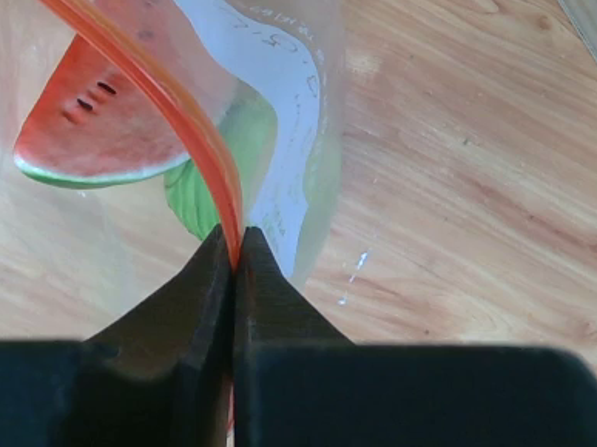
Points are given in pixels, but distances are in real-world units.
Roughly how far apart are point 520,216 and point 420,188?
72 millimetres

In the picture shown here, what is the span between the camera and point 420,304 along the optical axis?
42.5 centimetres

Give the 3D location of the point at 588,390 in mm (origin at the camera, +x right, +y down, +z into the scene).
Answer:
(16, 9, 34)

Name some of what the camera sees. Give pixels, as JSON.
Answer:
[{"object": "red-orange zipper", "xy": [161, 91]}, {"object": "red watermelon wedge", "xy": [107, 128]}]

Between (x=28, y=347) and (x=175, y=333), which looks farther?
(x=175, y=333)

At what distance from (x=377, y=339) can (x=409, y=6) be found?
224 mm

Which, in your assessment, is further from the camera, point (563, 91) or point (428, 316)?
point (428, 316)

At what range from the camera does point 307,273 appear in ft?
1.329

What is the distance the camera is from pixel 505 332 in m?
0.437

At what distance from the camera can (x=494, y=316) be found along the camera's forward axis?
433mm

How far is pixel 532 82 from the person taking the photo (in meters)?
0.387

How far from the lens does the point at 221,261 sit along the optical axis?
0.117m

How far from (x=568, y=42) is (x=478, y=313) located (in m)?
0.190

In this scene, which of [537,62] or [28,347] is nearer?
[28,347]

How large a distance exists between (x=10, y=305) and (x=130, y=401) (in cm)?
40.0

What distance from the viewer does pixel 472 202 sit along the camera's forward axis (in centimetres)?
40.7

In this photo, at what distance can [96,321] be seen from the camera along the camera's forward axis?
16.04 inches

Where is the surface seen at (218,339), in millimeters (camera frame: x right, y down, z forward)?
(-11, 15, 81)
